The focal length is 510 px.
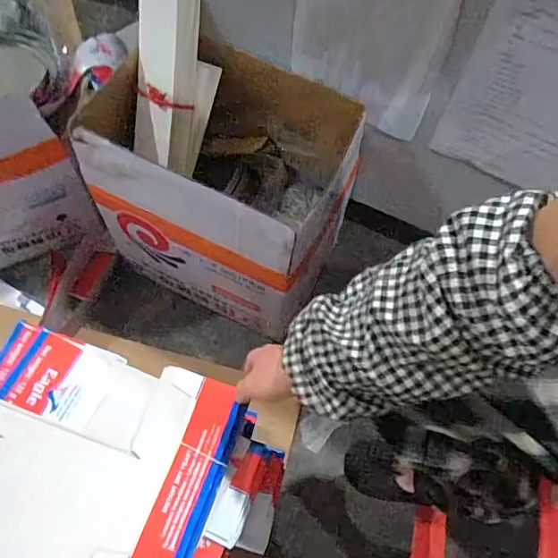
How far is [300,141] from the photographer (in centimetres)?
84.7

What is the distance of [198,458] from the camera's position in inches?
23.26

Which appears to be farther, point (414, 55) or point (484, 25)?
point (414, 55)

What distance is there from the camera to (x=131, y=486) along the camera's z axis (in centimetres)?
58.2

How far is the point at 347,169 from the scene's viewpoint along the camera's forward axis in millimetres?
850

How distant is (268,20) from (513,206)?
0.54 m

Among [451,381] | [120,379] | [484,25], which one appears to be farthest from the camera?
[120,379]

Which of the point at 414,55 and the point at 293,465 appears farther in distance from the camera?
the point at 293,465

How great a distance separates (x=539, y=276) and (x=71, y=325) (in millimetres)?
927

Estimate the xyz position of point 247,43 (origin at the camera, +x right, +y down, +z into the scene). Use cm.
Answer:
(-4.7, -35.2, 76.1)

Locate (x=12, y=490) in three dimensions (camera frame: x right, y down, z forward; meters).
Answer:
(-0.296, 0.235, 0.567)

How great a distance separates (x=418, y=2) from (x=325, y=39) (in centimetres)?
14.2

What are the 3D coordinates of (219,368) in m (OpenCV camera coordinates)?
(-0.114, 0.172, 0.973)

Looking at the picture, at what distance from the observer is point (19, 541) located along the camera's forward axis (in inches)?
21.60

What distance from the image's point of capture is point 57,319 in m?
1.01

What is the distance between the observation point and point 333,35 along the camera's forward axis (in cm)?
68.5

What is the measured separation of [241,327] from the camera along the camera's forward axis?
1.02 metres

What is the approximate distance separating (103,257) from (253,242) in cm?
45.8

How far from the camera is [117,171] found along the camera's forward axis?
2.368ft

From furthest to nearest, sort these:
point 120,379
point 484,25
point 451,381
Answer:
point 120,379
point 484,25
point 451,381

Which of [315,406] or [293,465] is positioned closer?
[315,406]

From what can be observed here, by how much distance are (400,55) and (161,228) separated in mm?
421

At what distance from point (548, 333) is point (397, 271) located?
0.12m
